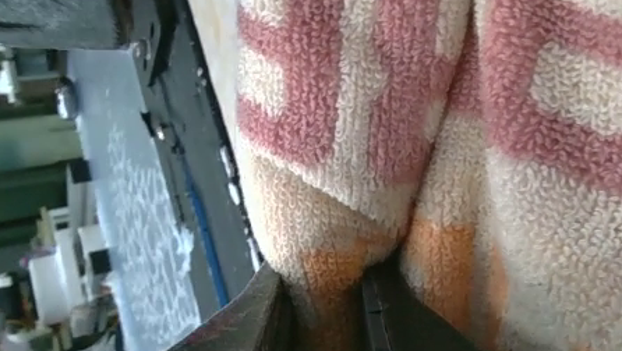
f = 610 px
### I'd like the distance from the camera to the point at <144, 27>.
34.9 cm

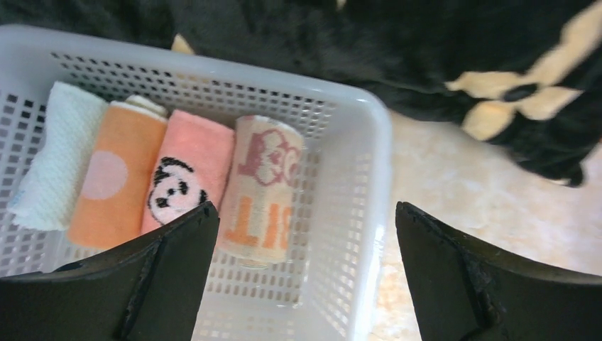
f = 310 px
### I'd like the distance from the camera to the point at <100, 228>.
25.6 cm

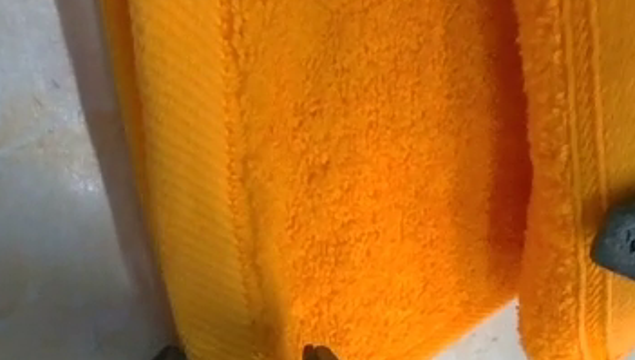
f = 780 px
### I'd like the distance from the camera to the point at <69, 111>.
11.9 cm

